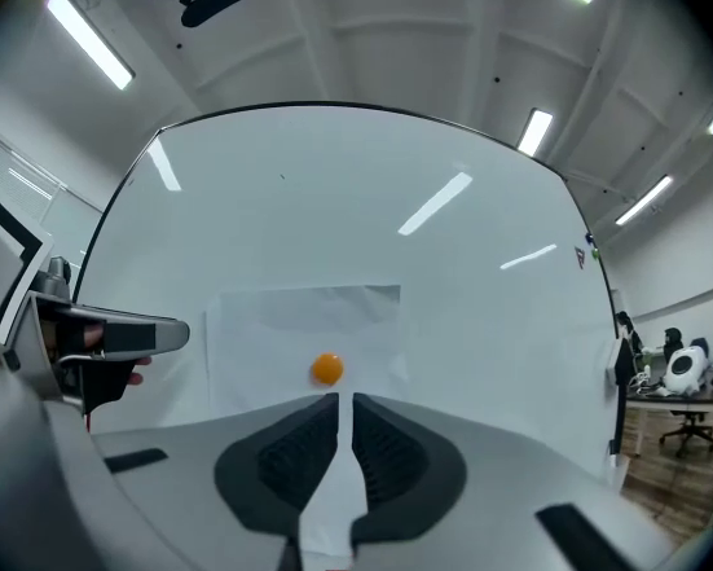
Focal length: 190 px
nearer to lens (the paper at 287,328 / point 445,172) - the paper at 287,328
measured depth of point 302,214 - 24 cm
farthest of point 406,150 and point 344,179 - point 406,150
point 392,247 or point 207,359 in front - point 207,359
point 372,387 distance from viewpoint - 18 cm
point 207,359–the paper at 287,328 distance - 10 cm
